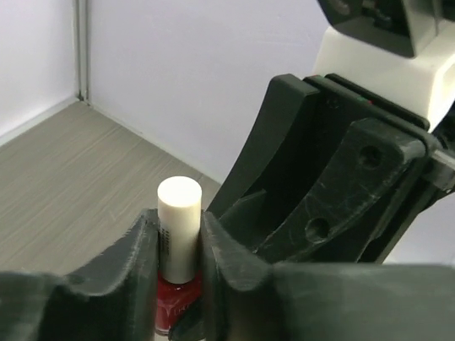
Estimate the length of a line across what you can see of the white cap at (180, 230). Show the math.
Real span ≈ 1.4 cm
Endpoints: (159, 230), (199, 230)
Span in pixels = 199 - 159 = 40 px
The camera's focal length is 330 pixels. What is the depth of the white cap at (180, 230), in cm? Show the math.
Depth = focal length × real span / span in pixels = 330 × 1.4 / 40 = 11.5 cm
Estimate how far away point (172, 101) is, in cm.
79.7
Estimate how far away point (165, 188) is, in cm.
11.1
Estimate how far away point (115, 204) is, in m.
0.709
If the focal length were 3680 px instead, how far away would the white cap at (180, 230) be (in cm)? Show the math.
Depth = focal length × real span / span in pixels = 3680 × 1.4 / 40 = 128.8 cm
